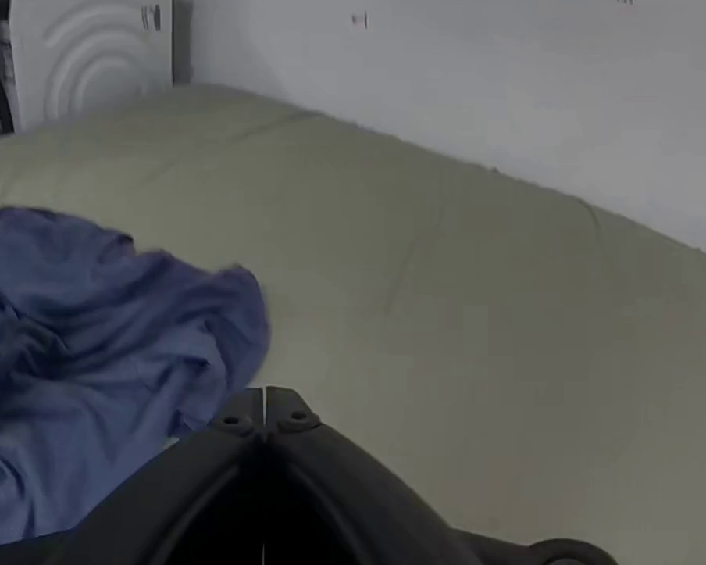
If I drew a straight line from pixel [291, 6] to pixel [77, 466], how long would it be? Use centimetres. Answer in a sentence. The real-world distance between pixel [291, 6] and pixel [77, 466] is approximately 121.8cm.
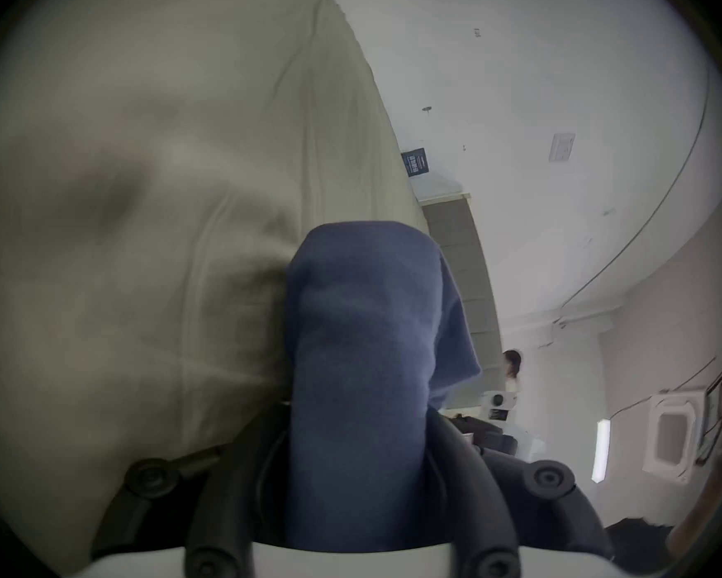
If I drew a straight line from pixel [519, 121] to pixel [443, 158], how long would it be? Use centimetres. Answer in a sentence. The real-world distance between pixel [519, 121] and pixel [443, 158] is approximately 47.0cm.
